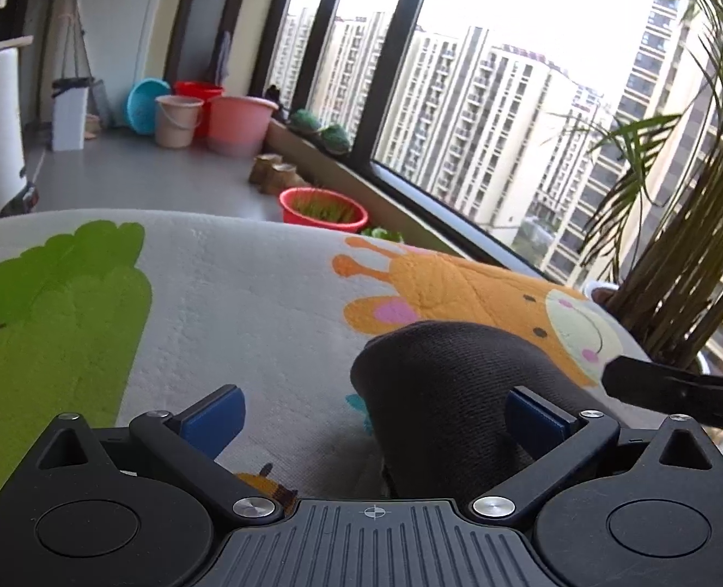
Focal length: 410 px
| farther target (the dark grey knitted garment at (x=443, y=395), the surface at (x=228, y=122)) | the surface at (x=228, y=122) |
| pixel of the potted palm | (x=699, y=214) |
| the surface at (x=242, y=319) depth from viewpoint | 25.9 cm |
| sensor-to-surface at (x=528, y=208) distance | 133.5 cm |
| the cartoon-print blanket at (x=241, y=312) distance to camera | 26.5 cm |
